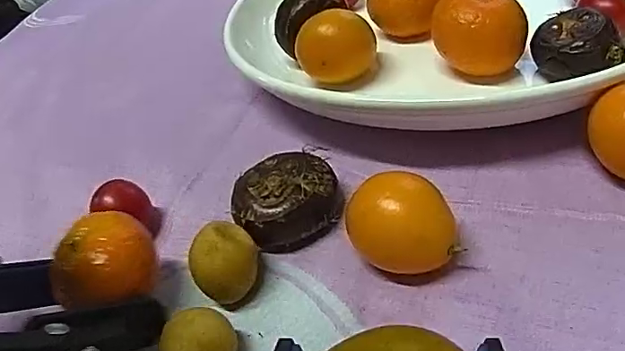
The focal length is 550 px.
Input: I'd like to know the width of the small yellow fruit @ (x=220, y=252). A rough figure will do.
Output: About 3 cm.
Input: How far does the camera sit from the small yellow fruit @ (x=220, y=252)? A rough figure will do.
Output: About 19 cm.
